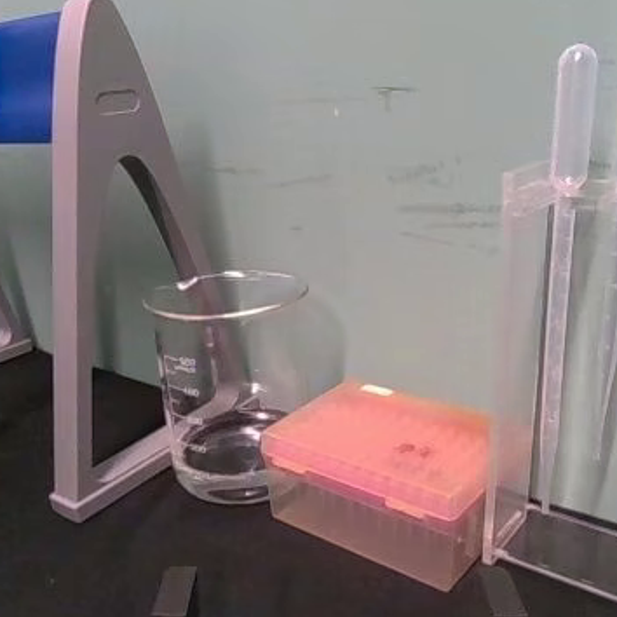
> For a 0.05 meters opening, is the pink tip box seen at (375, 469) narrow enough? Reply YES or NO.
NO
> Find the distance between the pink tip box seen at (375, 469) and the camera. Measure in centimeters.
33.0 centimeters
